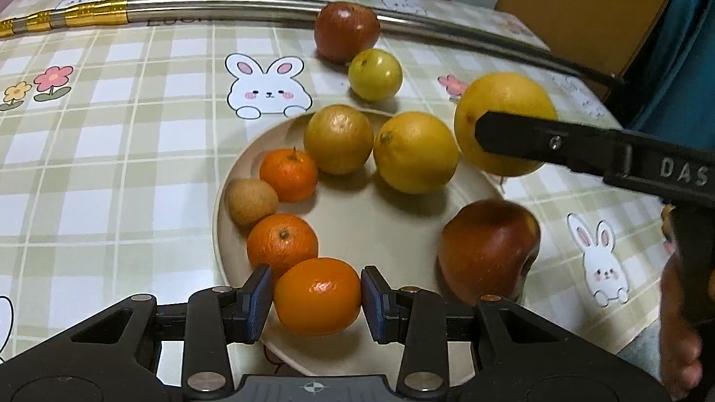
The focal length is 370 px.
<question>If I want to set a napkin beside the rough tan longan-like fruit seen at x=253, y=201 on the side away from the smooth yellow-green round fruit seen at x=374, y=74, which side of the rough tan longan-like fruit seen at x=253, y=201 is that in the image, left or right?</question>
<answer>left</answer>
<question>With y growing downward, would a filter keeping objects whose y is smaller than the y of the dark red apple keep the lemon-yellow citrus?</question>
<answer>yes</answer>
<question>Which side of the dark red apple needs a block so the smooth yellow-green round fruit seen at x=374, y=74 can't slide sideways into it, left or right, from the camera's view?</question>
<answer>left</answer>
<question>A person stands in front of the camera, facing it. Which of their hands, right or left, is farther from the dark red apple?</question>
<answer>right</answer>
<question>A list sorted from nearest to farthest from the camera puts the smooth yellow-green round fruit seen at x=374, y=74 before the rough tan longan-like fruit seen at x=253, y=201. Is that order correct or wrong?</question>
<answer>wrong</answer>
